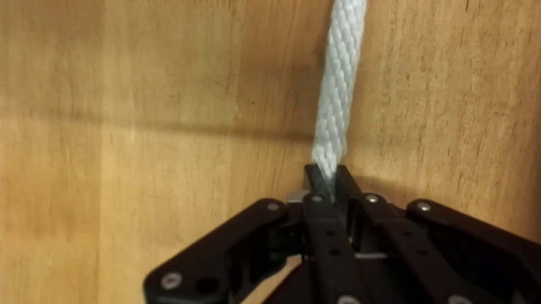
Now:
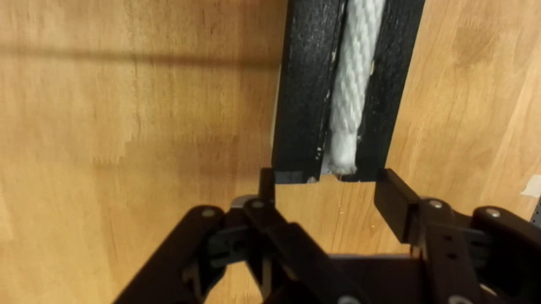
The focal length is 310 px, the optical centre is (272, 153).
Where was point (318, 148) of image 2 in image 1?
moved
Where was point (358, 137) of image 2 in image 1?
moved
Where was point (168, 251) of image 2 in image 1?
on the gripper
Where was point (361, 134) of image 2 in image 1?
moved
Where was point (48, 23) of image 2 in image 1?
hidden
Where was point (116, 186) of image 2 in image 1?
out of view
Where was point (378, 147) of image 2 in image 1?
moved
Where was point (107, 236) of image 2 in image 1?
out of view
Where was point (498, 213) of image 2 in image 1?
on the gripper
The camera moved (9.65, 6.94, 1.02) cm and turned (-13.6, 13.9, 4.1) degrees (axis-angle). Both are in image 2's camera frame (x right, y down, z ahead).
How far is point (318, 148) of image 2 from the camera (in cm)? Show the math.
Match in image 1: it moved, so can't triangulate
Estimated depth ≈ 17.6 cm
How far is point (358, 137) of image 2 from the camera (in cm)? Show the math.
Match in image 1: it moved, so can't triangulate
Estimated depth ≈ 17.3 cm
